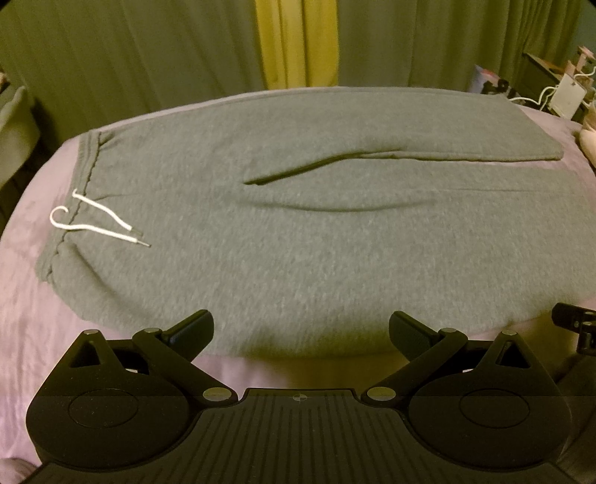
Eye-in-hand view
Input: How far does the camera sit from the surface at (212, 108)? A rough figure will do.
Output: 0.46 metres
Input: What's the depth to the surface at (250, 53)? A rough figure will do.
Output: 0.99 metres
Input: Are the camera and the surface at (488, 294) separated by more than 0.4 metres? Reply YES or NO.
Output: NO
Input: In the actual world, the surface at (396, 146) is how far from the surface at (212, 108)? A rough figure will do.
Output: 0.34 metres
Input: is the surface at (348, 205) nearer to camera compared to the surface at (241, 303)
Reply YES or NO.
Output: NO
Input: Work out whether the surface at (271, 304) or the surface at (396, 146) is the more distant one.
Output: The surface at (396, 146)
